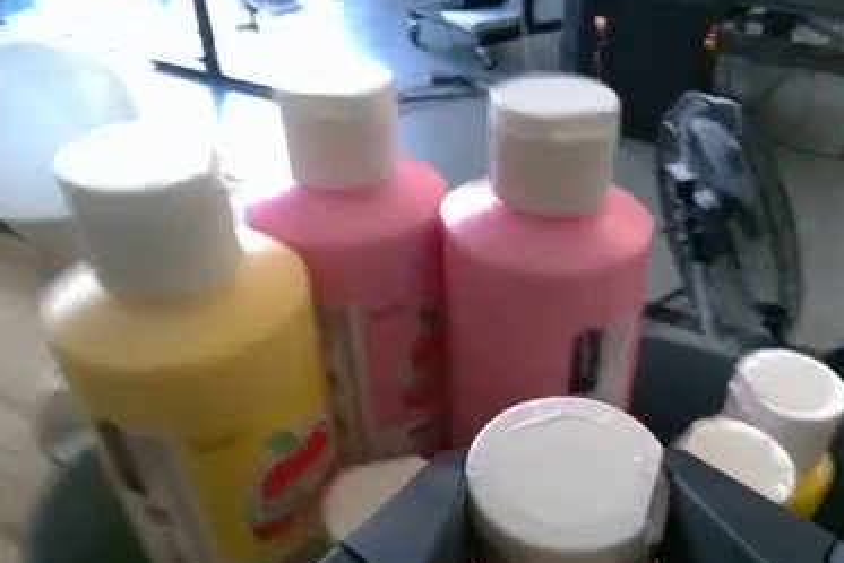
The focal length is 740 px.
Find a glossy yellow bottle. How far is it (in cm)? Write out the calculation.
Pixel: (195, 396)
Edges: (78, 418), (311, 300)
Size in pixels = √((311 − 78)² + (418 − 300)²) = 261 px
Physical size ≈ 5.0 cm
Distance from the camera = focal length × physical size / size in pixels = 740 × 5.0 / 261 = 14.2 cm
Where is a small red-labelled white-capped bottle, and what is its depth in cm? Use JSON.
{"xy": [555, 534], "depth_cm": 8.7}
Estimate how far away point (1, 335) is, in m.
0.35
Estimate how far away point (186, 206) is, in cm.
12.3
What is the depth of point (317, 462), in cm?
16.1
